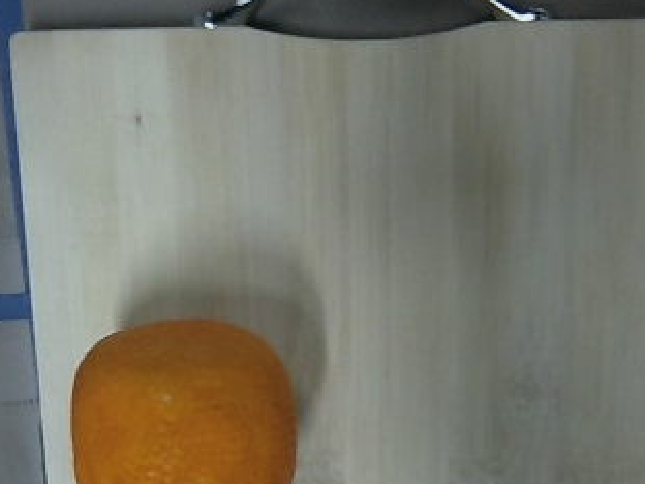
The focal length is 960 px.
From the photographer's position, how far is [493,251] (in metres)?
0.328

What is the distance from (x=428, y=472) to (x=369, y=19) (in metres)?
0.160

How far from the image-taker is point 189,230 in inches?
13.05

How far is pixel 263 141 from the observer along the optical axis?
325 millimetres

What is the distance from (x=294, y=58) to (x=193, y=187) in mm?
55

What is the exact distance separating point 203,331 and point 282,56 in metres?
0.095

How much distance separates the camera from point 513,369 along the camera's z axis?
0.334 m

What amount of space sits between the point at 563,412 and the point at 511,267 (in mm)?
55

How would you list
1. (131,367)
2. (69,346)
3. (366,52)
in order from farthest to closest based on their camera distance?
(69,346)
(366,52)
(131,367)

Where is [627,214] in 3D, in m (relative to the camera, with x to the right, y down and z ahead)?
(0.101, -0.009, 0.324)

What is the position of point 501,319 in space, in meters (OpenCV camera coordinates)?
(0.061, 0.027, 0.332)

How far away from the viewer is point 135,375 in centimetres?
27.9

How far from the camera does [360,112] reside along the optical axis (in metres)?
0.322

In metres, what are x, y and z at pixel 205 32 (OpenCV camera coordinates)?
(-0.039, -0.070, 0.321)

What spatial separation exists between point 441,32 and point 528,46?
0.030m

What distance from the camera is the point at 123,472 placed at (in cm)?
27.3

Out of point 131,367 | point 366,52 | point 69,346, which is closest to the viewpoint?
point 131,367

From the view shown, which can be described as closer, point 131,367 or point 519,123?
point 131,367

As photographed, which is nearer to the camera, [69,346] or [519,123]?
[519,123]

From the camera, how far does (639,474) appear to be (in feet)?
1.113

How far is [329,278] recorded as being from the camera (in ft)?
1.089

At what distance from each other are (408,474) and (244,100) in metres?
0.144
